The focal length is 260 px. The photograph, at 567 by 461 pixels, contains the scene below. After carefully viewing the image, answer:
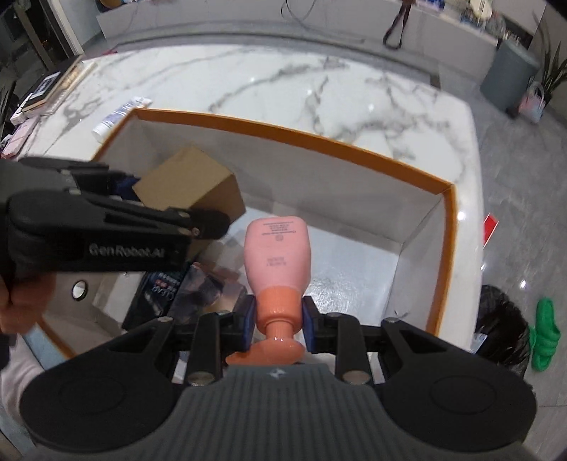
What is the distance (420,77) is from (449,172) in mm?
1138

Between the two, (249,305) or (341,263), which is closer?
(249,305)

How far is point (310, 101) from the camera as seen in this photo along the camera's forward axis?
36.8 centimetres

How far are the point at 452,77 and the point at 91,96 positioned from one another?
1.660 meters

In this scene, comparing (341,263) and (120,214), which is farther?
(341,263)

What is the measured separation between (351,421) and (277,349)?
70mm

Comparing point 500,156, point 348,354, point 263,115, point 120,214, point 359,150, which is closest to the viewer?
point 348,354

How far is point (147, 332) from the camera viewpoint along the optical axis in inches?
3.03

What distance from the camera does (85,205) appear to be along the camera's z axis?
9.2 centimetres

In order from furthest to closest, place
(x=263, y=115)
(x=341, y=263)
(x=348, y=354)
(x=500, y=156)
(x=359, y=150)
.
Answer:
(x=500, y=156) → (x=263, y=115) → (x=341, y=263) → (x=359, y=150) → (x=348, y=354)

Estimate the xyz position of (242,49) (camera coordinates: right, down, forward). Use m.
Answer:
(-0.077, -0.398, 0.453)

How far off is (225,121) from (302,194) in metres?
0.105

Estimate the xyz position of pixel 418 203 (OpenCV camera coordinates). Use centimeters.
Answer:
(11.7, -2.9, 20.0)

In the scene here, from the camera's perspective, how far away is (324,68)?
0.407 meters

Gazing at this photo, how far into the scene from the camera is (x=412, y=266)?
0.212 m

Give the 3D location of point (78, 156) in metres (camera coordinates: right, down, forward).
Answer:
(-0.367, -0.149, 0.365)

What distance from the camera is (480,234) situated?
272 mm

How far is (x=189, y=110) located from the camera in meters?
0.377

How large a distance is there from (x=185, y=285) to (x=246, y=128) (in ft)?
0.503

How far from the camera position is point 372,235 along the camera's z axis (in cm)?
27.5

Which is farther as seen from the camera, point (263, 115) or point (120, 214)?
point (263, 115)

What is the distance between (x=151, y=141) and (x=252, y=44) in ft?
4.420

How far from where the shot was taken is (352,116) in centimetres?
35.2
